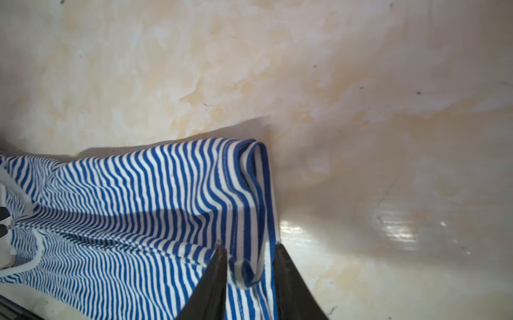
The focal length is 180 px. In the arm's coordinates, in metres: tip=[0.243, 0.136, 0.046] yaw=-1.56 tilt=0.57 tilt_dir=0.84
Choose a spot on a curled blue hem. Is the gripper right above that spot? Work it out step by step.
Curled blue hem: pixel (259, 194)
Going straight down, the gripper lands at: (264, 232)
Error right in the picture ≈ -0.004 m
Error up in the picture ≈ 0.022 m
Picture right, in the arm's axes = (cos(yaw), sin(yaw)) = (cos(-1.56), sin(-1.56)) = (0.011, -1.000)
Picture up, in the arm's axes = (-sin(yaw), cos(yaw)) = (1.000, 0.011)
Move = error right × picture right + error up × picture up = -0.004 × (0.011, -1.000) + 0.022 × (1.000, 0.011) = (0.022, 0.004) m
Target = tip + move = (0.243, 0.136) + (0.022, 0.004) = (0.265, 0.140) m
Length of the move = √(0.022² + 0.004²) = 0.022 m
Lined up (within 0.02 m)? 0.022 ≥ 0.02, so no
